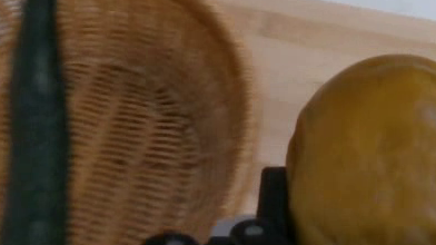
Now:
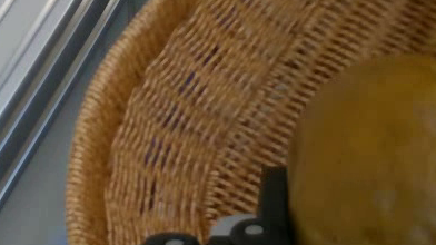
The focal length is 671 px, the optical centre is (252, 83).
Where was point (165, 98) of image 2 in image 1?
out of view
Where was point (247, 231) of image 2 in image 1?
on the gripper
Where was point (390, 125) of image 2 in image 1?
moved
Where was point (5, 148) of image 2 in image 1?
out of view
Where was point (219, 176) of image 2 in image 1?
out of view
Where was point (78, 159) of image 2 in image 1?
out of view
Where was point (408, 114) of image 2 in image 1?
moved
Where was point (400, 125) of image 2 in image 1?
moved
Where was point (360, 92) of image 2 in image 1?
moved
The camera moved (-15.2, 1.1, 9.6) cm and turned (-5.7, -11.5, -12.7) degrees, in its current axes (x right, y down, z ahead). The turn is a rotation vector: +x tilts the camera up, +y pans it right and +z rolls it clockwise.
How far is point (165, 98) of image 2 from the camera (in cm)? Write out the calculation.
In image 1: out of view, so can't triangulate
Depth ≈ 33.9 cm
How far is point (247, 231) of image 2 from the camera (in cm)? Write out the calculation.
In image 1: it moves with the camera, so can't triangulate
Depth ≈ 13.9 cm
